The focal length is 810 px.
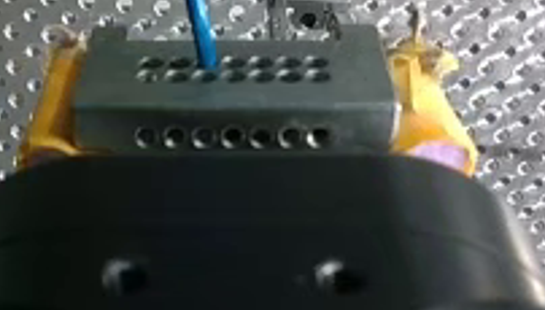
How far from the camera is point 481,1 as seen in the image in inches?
17.65

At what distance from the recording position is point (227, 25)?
0.45 metres

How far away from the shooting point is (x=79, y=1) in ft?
1.42

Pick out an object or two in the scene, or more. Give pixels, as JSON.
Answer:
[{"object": "connector", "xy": [236, 90]}]

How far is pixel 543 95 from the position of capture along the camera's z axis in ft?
1.57

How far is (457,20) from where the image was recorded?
0.45 metres

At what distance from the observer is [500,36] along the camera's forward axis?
1.515ft
